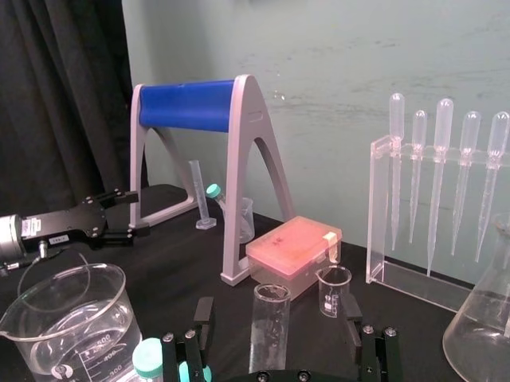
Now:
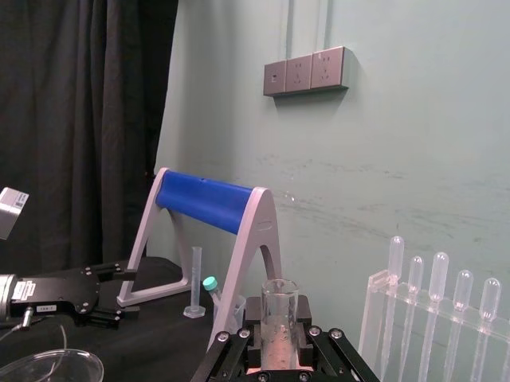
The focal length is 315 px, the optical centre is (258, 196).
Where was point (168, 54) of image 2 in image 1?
out of view
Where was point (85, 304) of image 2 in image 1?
[95, 229]
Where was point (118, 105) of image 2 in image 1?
[71, 29]
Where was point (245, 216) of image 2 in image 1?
[233, 108]
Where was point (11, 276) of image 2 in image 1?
[13, 216]
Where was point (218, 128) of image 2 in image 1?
[189, 37]
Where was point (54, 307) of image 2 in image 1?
[66, 237]
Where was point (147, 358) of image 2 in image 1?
[170, 269]
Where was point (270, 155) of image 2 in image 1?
[250, 55]
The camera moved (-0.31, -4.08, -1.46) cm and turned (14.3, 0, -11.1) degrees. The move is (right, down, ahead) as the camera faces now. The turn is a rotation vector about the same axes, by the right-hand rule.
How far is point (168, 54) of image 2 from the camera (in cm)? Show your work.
In image 1: out of view, so can't triangulate
Estimated depth ≈ 118.2 cm
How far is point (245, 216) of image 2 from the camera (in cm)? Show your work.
In image 1: (233, 108)
Lens distortion: small
Corrected for the turn = (233, 108) rotated by (-14.3, 0, 11.1) degrees = (243, 185)
Parallax in y = 185 - 216 = -31 px
Pixels from centre = 185 - 196 = -11 px
Depth = (focal length × move down - pixels from centre × move ahead) / parallax = (315 × (-4.08) - (-11) × (-1.46)) / (-31) = (-1285.2 - 16.06) / (-31) = -1301.26 / (-31) = 42.0 cm
